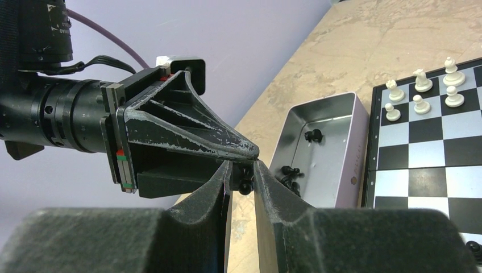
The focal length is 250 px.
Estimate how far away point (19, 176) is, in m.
0.461
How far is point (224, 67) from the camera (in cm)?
58.1
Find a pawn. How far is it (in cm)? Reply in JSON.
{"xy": [245, 183], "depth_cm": 16.0}
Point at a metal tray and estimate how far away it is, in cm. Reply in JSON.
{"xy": [324, 148], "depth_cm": 37.5}
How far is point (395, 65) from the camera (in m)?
0.378
